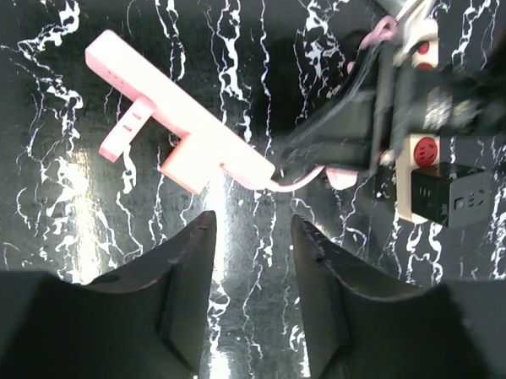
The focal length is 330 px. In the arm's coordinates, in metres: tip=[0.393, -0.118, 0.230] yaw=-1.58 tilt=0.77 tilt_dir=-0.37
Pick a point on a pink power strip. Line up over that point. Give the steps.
Pink power strip: pixel (208, 148)
Spot straight below the gripper: (198, 173)
Offset right in the image ≈ 0.011 m
Offset up in the image ≈ 0.022 m
Image right, in the arm's axes = (cos(yaw), sin(yaw)) = (cos(-1.58), sin(-1.58)) = (-0.009, -1.000)
Image up, in the arm's axes = (-sin(yaw), cos(yaw)) = (1.000, -0.009)
Move = offset right × image right + offset up × image up = 0.011 × (-0.009, -1.000) + 0.022 × (1.000, -0.009) = (0.022, -0.011) m
Goal = tip + move = (0.393, -0.118) + (0.022, -0.011) = (0.415, -0.129) m
Distance to move = √(0.022² + (-0.011)²) = 0.025 m
Lined up already (within 0.02 m)? 0.025 ≥ 0.02, so no
